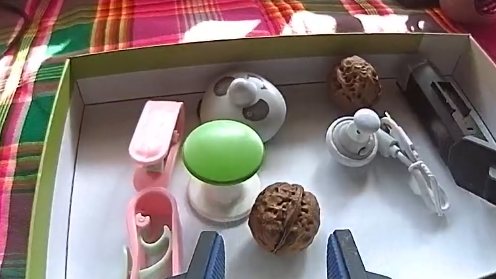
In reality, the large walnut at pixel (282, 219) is 3 centimetres wide.
